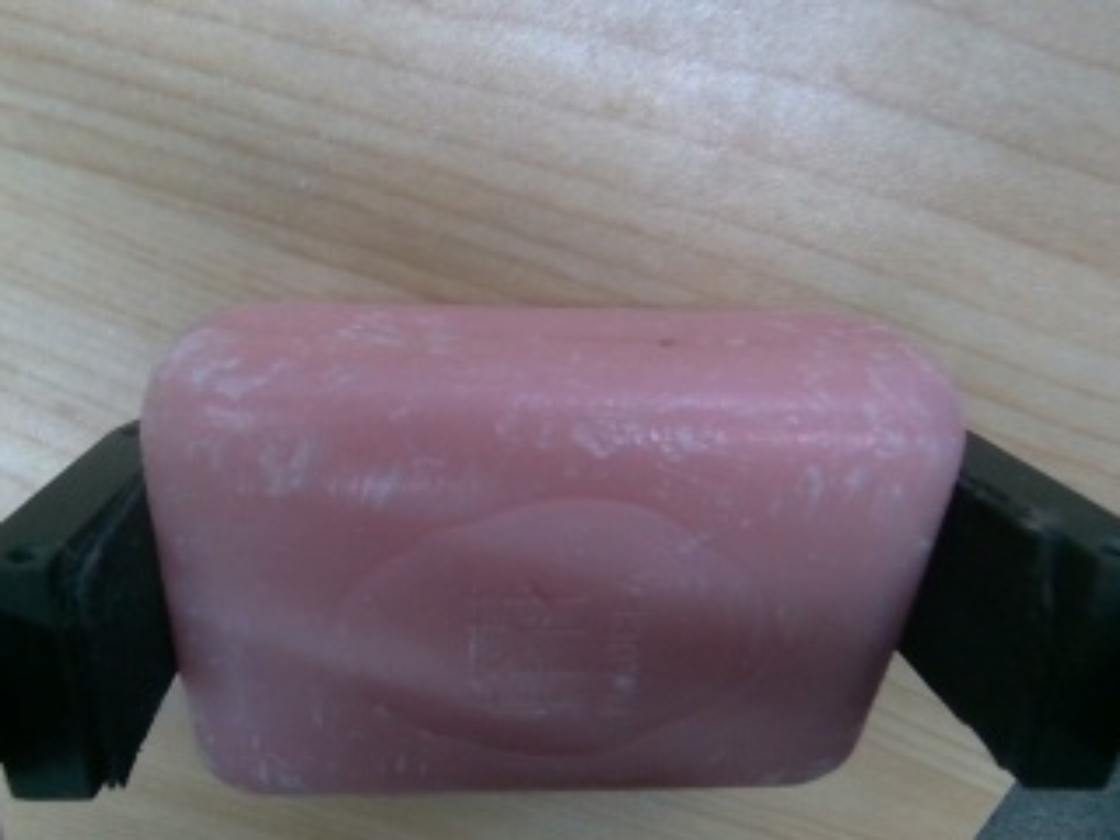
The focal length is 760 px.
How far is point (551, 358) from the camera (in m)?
0.065
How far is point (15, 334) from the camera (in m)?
0.100
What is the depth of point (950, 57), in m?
0.092
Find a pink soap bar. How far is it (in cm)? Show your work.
Position in the image: (544, 530)
Edges: (162, 547), (929, 547)
Size in pixels = 929 - 162 = 767 px
Actual size ≈ 7.2 cm
Depth = focal length · actual size / size in pixels = 760 · 7.2 / 767 = 7.1 cm
